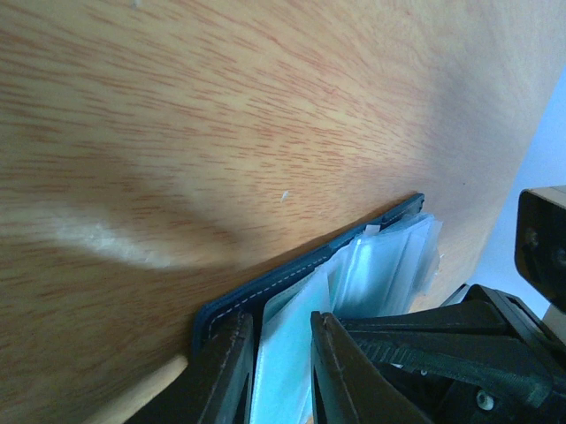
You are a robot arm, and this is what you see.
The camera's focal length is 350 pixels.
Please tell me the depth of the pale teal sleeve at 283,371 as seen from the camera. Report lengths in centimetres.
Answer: Roughly 11.6 centimetres.
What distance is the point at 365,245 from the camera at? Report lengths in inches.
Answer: Roughly 5.7 inches from the viewpoint.
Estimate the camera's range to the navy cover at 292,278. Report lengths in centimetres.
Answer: Looks like 11.2 centimetres.
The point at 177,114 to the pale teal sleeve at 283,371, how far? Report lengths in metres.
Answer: Looks like 0.091 metres.
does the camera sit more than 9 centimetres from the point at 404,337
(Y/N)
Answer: Y
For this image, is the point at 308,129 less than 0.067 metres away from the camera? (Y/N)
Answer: N
